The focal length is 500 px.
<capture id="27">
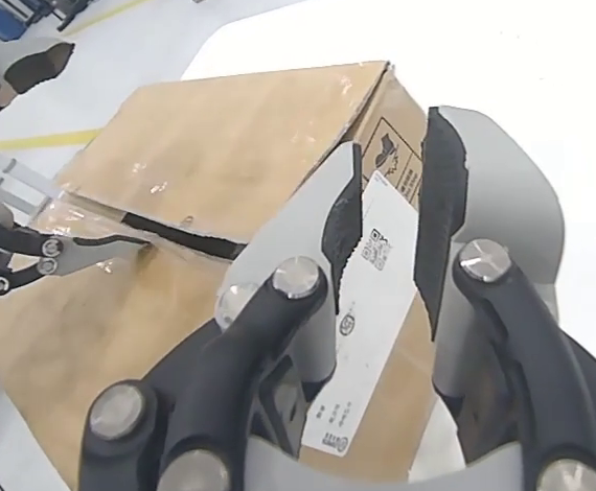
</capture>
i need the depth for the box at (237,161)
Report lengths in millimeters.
292

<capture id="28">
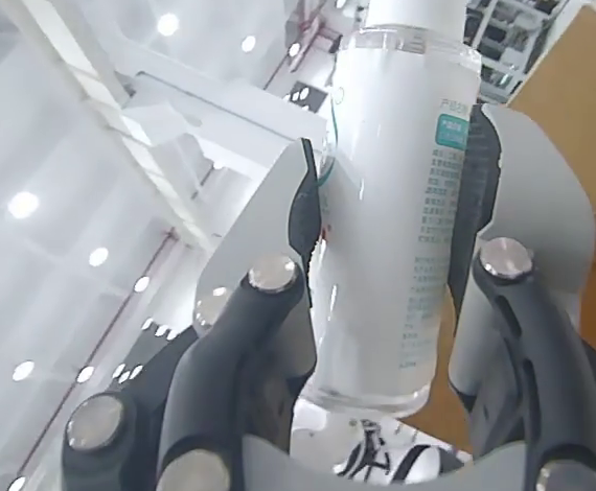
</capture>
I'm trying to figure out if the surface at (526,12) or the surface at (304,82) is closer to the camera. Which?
surface at (526,12)

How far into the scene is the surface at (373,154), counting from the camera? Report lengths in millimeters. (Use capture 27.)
248

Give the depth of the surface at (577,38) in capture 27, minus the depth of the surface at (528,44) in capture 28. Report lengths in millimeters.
-4575

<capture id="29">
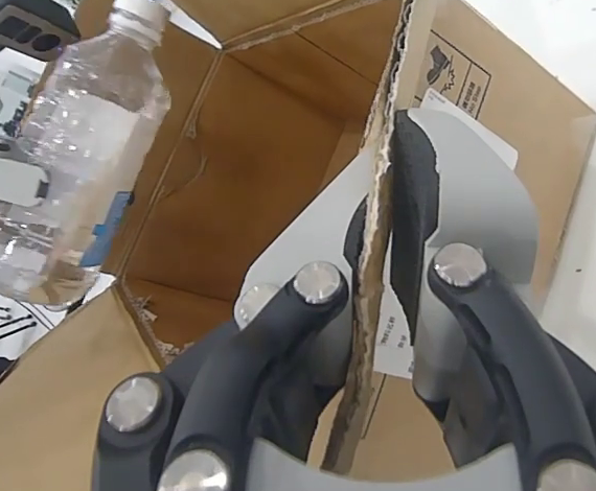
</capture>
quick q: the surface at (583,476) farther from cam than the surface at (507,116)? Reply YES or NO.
NO

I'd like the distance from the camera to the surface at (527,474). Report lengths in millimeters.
65

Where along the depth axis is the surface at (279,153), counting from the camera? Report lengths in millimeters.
459

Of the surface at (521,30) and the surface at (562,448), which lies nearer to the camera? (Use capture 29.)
surface at (562,448)

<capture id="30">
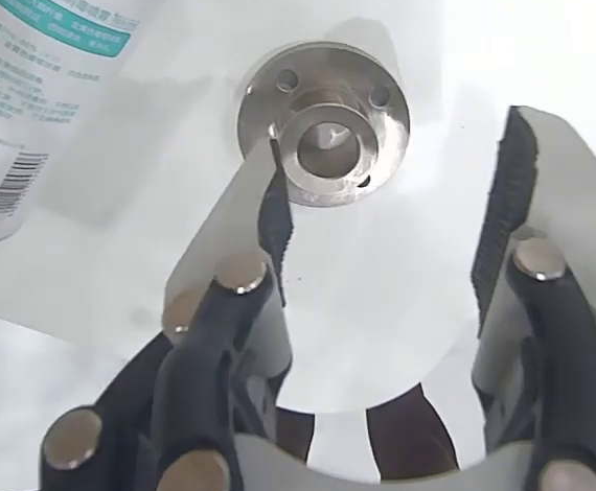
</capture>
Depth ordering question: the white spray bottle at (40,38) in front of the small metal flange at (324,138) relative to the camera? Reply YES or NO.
YES

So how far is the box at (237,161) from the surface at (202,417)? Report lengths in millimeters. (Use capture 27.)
231

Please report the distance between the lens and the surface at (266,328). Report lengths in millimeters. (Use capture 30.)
87

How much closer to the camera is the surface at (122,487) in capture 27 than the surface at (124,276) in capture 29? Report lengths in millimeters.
356

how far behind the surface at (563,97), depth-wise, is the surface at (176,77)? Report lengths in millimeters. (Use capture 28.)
4932

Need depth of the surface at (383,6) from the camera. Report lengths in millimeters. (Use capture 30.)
143

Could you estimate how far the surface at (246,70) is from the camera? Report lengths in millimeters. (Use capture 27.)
742

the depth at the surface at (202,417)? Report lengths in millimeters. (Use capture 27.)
73

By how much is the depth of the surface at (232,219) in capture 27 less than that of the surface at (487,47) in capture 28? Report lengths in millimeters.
4794

